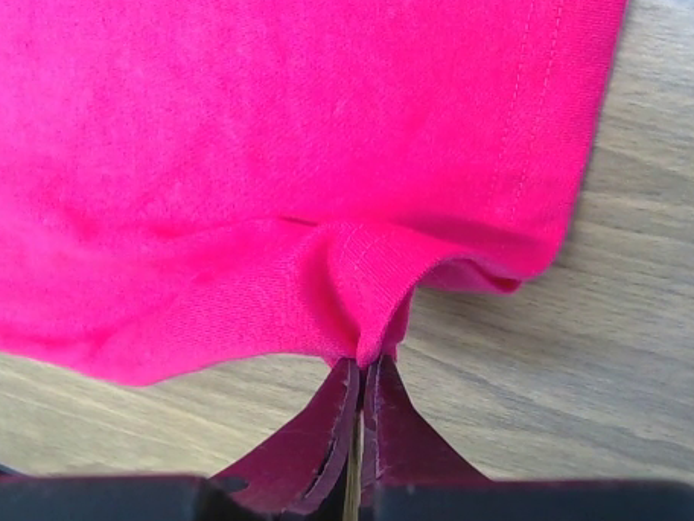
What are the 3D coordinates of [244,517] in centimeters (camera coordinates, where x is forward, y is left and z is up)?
(4.0, 0.7, -1.7)

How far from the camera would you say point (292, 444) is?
0.09 m

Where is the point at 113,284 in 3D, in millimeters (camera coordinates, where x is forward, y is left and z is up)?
(211, 80, -8)

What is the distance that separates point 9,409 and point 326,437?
0.722 feet

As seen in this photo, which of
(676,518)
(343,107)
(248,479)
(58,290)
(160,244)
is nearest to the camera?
(676,518)

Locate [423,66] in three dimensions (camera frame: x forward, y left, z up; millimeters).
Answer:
(153, -19, 49)

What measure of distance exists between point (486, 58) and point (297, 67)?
5.0 centimetres

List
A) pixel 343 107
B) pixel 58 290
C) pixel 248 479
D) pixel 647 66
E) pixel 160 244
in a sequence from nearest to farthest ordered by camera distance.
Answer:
pixel 248 479 → pixel 647 66 → pixel 343 107 → pixel 160 244 → pixel 58 290

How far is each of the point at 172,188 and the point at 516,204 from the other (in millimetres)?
104

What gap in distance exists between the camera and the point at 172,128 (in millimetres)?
182

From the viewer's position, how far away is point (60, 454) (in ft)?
0.85

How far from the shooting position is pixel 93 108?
189mm

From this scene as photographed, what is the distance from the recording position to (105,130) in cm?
19.1

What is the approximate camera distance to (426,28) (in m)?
0.15

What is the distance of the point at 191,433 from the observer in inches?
8.95

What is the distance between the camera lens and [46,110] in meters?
0.20

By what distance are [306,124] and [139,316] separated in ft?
0.30

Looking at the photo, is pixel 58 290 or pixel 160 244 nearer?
pixel 160 244

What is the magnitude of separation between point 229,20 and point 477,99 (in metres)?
0.07

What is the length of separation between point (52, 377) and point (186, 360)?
0.08m

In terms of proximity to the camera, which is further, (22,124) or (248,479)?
(22,124)

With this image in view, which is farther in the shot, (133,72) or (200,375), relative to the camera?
(200,375)

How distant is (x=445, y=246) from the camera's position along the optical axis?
0.528 feet
